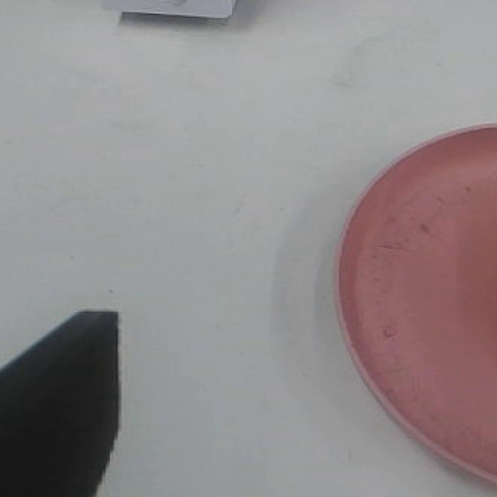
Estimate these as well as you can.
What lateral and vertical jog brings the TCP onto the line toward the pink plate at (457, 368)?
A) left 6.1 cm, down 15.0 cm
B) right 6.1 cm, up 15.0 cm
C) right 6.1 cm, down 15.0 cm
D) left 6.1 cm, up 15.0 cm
C)
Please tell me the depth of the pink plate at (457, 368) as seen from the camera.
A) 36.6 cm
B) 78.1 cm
A)
